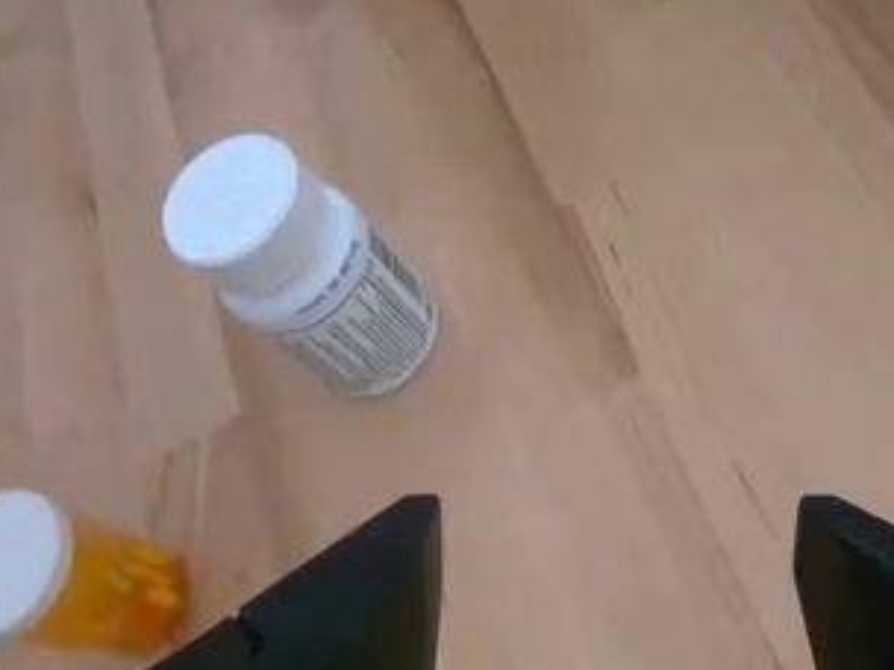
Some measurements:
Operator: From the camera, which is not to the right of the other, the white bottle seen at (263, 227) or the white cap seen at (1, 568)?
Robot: The white cap.
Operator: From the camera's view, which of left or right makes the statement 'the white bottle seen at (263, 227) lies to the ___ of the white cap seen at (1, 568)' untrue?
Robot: Left.
